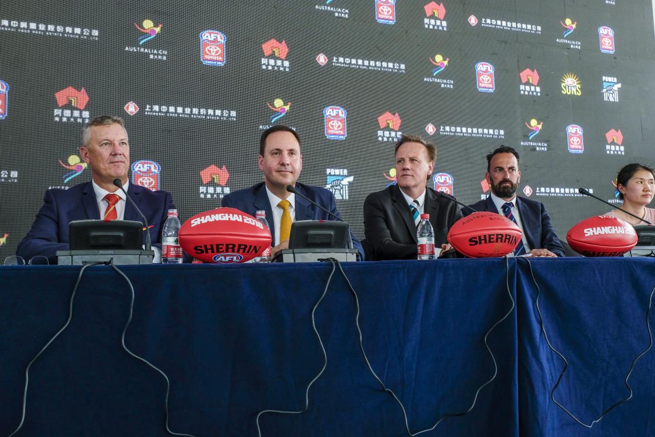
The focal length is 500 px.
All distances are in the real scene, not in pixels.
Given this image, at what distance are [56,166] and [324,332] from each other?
202 cm

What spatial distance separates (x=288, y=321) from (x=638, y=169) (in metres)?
2.80

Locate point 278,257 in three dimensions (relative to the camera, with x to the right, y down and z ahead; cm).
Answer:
(-13, 10, 129)

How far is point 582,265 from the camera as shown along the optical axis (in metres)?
1.33

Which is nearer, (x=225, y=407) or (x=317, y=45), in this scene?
(x=225, y=407)

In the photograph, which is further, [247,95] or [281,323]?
[247,95]

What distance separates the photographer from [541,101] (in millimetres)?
3432

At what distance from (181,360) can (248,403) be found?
6.4 inches

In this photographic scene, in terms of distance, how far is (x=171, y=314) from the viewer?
100 centimetres

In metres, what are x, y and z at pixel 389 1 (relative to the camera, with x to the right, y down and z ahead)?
(0.39, -1.38, 3.20)

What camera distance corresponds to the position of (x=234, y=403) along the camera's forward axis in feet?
3.37

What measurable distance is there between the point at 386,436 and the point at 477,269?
0.45 metres

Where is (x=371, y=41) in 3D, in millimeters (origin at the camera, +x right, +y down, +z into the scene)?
(275, -1100, 3123)

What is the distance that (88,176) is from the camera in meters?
2.55

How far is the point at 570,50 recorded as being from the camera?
3555 millimetres

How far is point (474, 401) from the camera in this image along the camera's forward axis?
120 cm

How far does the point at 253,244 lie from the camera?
1169 mm

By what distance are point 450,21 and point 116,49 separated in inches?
82.2

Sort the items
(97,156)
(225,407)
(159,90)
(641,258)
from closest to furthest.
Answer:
(225,407)
(641,258)
(97,156)
(159,90)

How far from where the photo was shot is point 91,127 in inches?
82.5

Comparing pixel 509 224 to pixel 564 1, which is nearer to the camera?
pixel 509 224

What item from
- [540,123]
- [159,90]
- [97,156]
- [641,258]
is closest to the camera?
[641,258]

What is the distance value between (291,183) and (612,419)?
138cm
